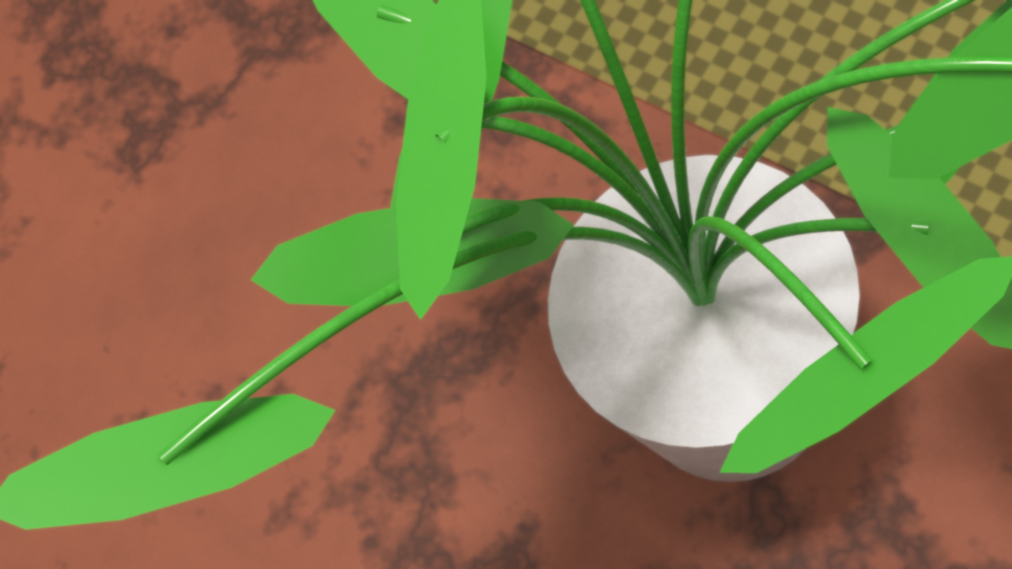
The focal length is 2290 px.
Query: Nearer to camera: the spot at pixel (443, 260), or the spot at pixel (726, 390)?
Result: The spot at pixel (443, 260).
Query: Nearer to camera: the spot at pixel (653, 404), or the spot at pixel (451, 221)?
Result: The spot at pixel (451, 221).
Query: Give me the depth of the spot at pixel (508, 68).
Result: ~0.649 m.
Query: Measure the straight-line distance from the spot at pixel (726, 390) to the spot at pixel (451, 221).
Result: ~0.222 m.
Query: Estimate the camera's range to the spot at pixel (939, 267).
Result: ~0.671 m.
